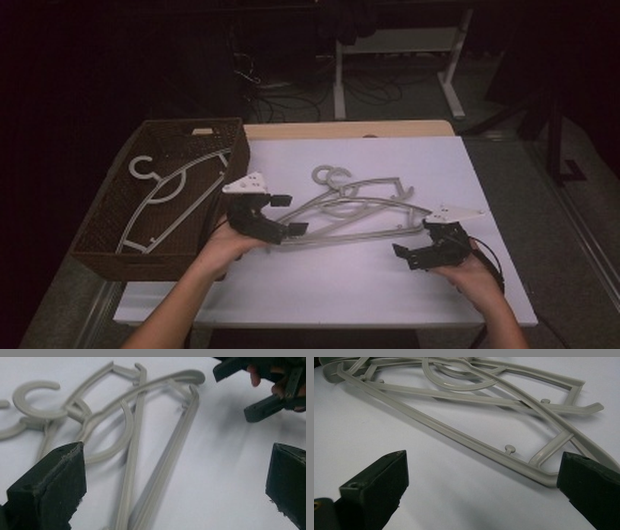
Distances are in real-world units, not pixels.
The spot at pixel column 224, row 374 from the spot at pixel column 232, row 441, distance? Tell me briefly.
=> ~0.100 m
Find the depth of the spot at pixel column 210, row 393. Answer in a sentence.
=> I'd say 0.401 m.
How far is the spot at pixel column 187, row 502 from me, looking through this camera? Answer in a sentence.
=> Its depth is about 0.248 m.
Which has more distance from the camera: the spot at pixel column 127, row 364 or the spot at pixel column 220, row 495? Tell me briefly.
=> Probably the spot at pixel column 127, row 364.
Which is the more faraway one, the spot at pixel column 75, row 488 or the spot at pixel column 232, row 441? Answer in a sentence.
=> The spot at pixel column 232, row 441 is further away.
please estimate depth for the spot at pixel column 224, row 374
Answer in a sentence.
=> Its depth is about 0.339 m.
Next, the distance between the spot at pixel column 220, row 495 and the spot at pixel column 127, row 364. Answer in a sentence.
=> I'd say 0.277 m.
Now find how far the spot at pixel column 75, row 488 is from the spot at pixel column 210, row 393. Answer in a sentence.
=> That's roughly 0.354 m.
